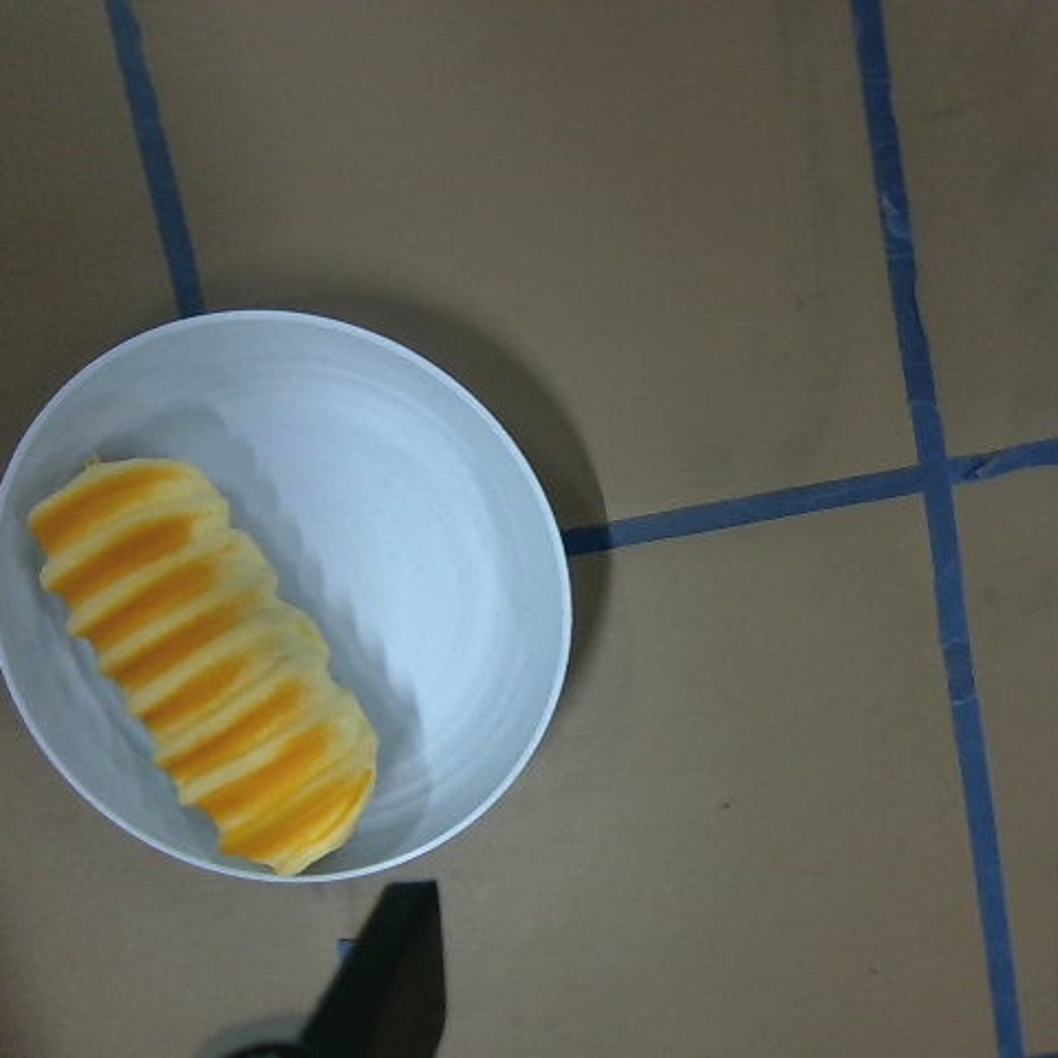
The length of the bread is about 150 mm.
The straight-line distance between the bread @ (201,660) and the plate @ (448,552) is 88 mm.
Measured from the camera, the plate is 371 mm away.
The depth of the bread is 334 mm.
